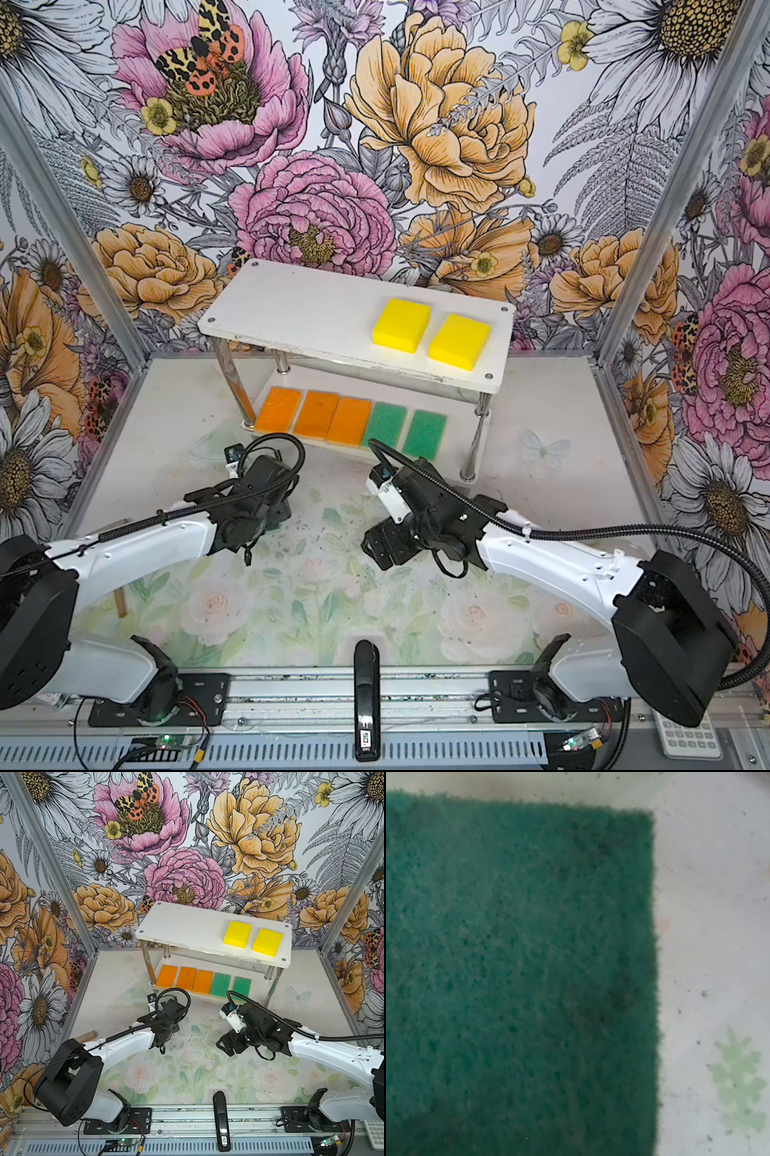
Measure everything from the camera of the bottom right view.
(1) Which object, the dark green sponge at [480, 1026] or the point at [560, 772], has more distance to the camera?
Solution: It would be the point at [560, 772].
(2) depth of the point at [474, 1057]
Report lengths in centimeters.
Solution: The camera is 7.4 centimeters from the point at [474, 1057].
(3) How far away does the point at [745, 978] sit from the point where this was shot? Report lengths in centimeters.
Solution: The camera is 18.7 centimeters from the point at [745, 978].
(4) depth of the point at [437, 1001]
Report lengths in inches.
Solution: It's about 2.9 inches away.
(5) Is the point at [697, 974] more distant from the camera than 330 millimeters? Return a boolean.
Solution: False
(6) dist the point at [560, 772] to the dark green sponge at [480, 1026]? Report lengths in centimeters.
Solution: That's roughly 13.4 centimeters.
